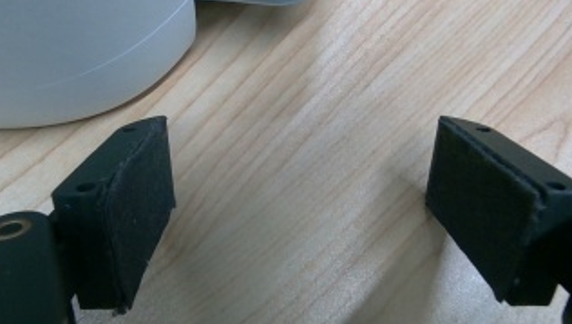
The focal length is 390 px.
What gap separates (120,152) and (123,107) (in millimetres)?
45

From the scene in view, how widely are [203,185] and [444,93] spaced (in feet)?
0.25

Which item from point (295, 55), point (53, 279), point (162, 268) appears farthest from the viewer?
point (295, 55)

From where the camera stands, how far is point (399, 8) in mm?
133

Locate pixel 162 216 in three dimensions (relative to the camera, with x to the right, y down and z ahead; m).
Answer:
(-0.028, 0.012, 0.086)

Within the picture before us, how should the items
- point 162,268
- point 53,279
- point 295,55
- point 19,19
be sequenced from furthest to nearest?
point 295,55 > point 162,268 > point 19,19 > point 53,279

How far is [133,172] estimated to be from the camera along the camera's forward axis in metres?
0.07

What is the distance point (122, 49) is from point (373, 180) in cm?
7.2

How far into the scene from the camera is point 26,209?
100 mm

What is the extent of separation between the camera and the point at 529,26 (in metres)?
0.13

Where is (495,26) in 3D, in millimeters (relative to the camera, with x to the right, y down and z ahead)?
(70, -45, 132)

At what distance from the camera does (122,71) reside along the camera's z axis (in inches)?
3.88

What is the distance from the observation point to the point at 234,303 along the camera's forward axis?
0.09 m

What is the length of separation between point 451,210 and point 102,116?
0.10 meters

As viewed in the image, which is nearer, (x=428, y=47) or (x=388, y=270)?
(x=388, y=270)

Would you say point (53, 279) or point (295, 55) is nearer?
point (53, 279)

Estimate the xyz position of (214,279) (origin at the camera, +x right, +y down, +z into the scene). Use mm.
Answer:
(-17, 28, 94)

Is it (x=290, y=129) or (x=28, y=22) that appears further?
(x=290, y=129)

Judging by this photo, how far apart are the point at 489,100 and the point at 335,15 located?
0.06 m

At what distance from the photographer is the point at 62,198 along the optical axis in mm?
61

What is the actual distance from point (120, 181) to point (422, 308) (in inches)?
2.89

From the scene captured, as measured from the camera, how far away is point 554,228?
6.6cm

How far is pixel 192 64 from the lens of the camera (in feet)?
0.40
